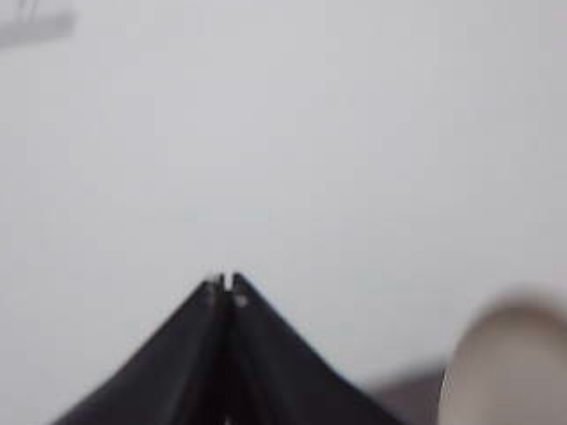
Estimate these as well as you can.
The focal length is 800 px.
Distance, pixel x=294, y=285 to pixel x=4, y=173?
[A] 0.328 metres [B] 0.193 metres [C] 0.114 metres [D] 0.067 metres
A
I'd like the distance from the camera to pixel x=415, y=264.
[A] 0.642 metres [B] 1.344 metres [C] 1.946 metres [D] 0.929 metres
D
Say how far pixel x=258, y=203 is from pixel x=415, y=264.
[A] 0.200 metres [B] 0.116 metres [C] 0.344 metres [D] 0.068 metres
A
